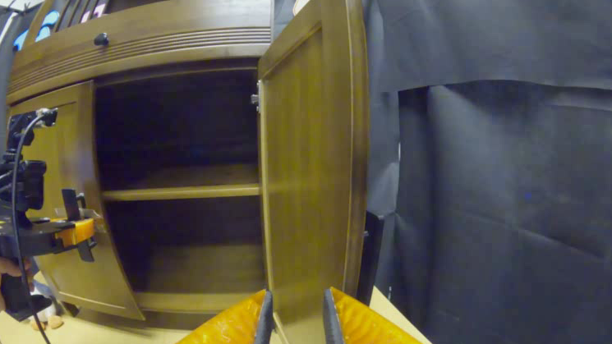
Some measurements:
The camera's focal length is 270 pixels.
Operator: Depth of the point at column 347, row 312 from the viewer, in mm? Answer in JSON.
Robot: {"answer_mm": 110}
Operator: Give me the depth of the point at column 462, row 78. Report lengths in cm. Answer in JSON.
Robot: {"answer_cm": 58.6}
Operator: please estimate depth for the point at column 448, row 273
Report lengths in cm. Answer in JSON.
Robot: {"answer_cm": 68.5}
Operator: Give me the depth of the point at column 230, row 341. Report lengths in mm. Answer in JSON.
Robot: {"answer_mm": 81}
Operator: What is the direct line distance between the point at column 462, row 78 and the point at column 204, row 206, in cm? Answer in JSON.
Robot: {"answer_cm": 82.7}
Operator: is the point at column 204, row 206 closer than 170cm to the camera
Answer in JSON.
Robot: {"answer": true}
